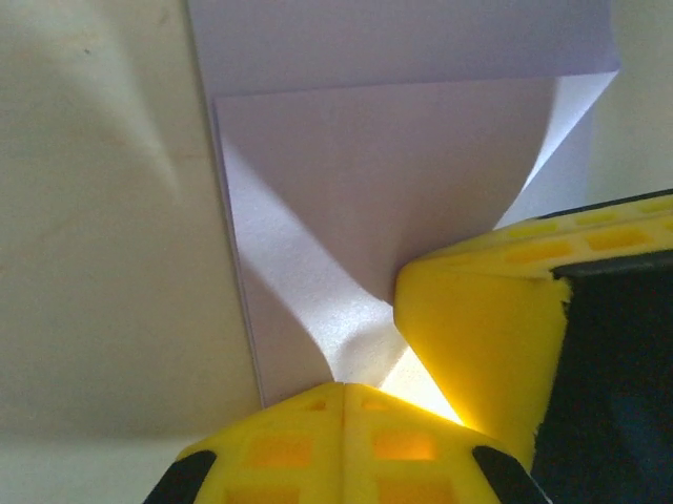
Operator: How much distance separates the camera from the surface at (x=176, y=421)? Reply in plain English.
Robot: It's about 78mm away.
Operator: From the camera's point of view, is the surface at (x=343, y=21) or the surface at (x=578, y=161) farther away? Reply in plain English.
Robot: The surface at (x=578, y=161), I'd say.
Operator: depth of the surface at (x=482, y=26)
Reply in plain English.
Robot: That's 84mm.
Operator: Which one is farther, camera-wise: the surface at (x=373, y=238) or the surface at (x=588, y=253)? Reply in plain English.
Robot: I'd go with the surface at (x=373, y=238).
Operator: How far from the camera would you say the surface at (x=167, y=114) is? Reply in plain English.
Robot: 62mm.
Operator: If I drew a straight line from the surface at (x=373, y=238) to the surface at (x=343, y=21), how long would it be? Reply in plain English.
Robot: Estimated: 41mm.
